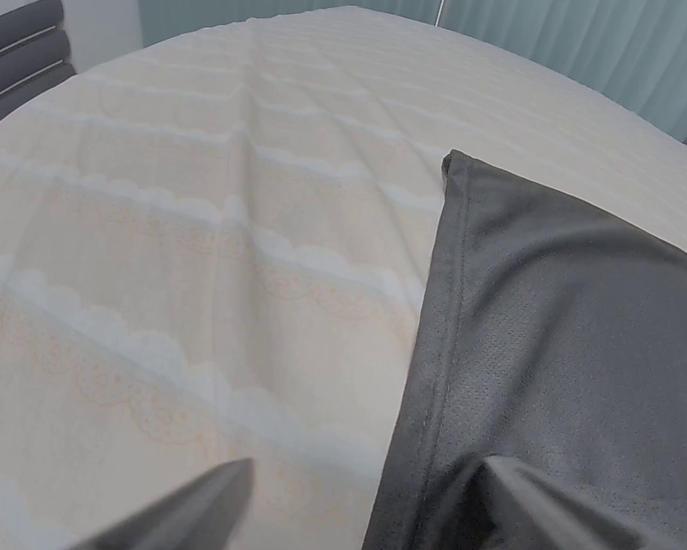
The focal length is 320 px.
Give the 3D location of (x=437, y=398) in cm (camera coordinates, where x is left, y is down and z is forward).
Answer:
(-3.6, 4.7, 11.5)

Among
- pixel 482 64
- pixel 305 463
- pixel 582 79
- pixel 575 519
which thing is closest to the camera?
pixel 575 519

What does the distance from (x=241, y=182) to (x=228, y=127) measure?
8.1 cm

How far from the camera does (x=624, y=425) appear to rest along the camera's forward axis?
0.107m

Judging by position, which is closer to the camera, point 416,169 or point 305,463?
point 305,463

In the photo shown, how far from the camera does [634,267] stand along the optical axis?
18.3 centimetres

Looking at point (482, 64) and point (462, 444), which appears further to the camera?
point (482, 64)

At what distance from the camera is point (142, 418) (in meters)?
0.094

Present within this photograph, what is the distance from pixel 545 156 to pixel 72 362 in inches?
15.57

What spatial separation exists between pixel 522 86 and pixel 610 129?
20.0 centimetres

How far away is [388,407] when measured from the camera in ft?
0.364

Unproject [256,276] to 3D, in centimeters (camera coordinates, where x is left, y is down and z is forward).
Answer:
(3.8, 0.0, 13.9)

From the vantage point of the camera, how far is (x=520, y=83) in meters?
0.532

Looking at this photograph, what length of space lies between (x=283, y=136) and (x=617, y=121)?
83.0cm

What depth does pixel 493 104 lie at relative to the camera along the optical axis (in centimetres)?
37.7

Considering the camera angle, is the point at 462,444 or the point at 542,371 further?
the point at 542,371

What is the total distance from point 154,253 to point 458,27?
154.4 centimetres

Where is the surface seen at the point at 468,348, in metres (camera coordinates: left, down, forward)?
(-0.053, 0.031, 0.129)

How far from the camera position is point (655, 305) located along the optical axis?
0.530 ft

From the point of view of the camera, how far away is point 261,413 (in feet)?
0.335

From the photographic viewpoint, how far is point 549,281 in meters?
0.159

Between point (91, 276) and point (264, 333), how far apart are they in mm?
88

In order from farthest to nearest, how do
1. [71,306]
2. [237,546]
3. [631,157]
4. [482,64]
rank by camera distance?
[482,64] > [631,157] > [71,306] > [237,546]
